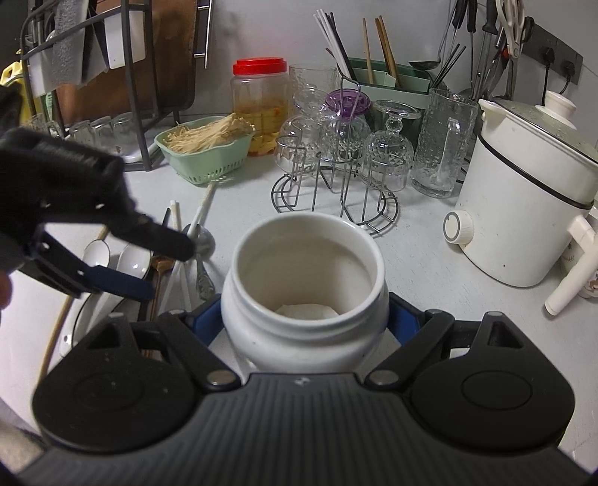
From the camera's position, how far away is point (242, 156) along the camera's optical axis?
0.395 metres

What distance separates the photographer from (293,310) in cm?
14.7

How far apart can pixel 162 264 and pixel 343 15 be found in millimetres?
483

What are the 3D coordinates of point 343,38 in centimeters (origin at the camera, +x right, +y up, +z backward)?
(7.3, 34.3, -40.6)

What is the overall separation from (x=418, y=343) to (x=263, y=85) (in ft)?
1.402

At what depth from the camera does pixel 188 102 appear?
0.422 m

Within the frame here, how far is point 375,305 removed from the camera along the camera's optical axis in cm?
9.3

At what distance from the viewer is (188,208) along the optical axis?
0.339 m

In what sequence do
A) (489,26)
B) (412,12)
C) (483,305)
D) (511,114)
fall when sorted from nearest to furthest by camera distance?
(511,114), (483,305), (489,26), (412,12)

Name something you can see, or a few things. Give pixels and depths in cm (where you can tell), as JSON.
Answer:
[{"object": "wire rack", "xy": [336, 186]}, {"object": "red-lidded jar", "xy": [259, 100], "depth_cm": 40.9}, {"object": "grey desk", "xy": [422, 257], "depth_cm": 28.9}, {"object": "green holder", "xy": [388, 82], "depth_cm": 37.6}, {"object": "white dish", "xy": [80, 321], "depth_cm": 19.6}, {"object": "white cooker", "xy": [523, 209], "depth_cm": 20.3}]

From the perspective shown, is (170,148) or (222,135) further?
(170,148)

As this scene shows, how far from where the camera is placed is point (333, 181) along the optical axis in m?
0.391

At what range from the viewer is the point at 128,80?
0.309 metres

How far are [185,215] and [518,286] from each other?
0.418 meters

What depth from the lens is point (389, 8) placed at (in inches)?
14.11

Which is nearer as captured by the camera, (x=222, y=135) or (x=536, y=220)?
(x=536, y=220)

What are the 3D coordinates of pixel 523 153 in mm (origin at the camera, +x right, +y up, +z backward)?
(201, 70, -185)

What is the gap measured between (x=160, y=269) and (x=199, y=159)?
0.518ft
